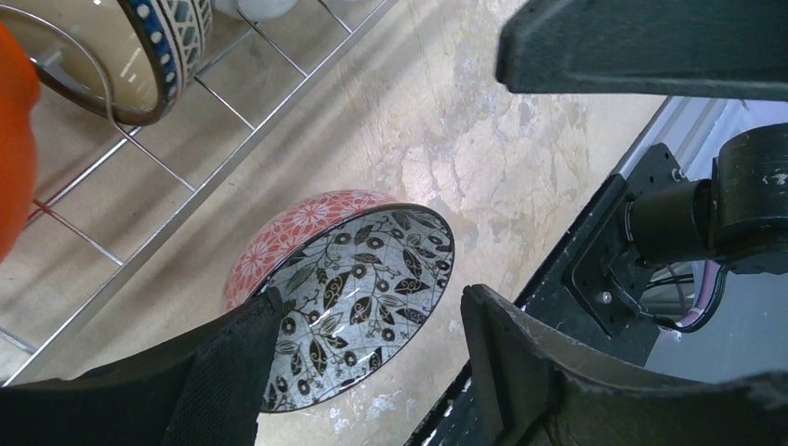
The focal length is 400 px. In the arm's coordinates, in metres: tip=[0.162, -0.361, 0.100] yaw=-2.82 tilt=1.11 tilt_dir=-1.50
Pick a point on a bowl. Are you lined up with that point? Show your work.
Bowl: at (368, 292)
Going straight down, the gripper lands at: (328, 300)
Error right in the picture: about 0.018 m
Error up in the picture: about 0.004 m
Picture right, in the arm's axes = (cos(yaw), sin(yaw)) = (cos(-2.82), sin(-2.82)) = (-0.949, -0.316)
Picture up, in the arm's axes = (-sin(yaw), cos(yaw)) = (0.316, -0.949)
Move = error right * picture right + error up * picture up = 0.018 * (-0.949, -0.316) + 0.004 * (0.316, -0.949) = (-0.016, -0.009) m
Target = tip + move = (0.162, -0.361) + (-0.016, -0.009) = (0.146, -0.370) m
Distance to move = sqrt((-0.016)^2 + (-0.009)^2) = 0.018 m
Lined up (within 0.02 m)? 0.018 < 0.02, so yes
